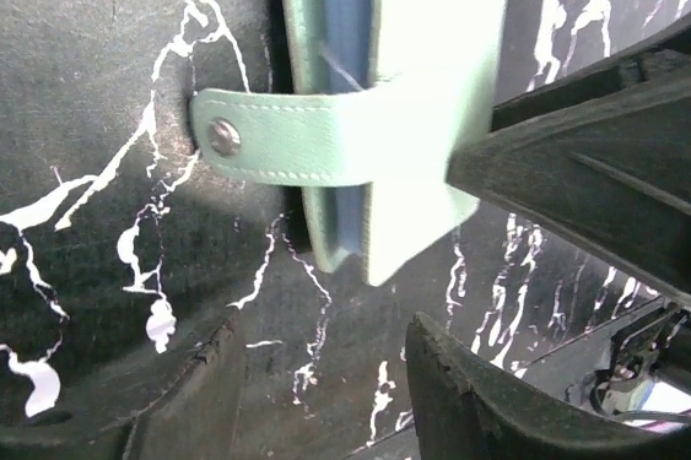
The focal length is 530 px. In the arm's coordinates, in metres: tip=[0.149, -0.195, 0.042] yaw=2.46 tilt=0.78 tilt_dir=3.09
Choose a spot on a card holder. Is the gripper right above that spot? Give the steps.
Card holder: at (374, 136)
Where the gripper would land: (268, 277)
Gap right in the picture ≈ 0.009 m
Gap up in the picture ≈ 0.051 m
Picture right, in the arm's axes = (cos(yaw), sin(yaw)) = (cos(2.46), sin(2.46)) = (-0.777, 0.630)
Picture up, in the arm's axes = (-sin(yaw), cos(yaw)) = (-0.630, -0.777)
Move = gap right · picture right + gap up · picture up = 0.009 · (-0.777, 0.630) + 0.051 · (-0.630, -0.777) = (-0.039, -0.034) m
Target = tip + move = (0.149, -0.195) + (-0.039, -0.034) = (0.110, -0.229) m
Distance to move = √((-0.039)² + (-0.034)²) = 0.052 m
Lined up (within 0.02 m)? 0.052 ≥ 0.02, so no
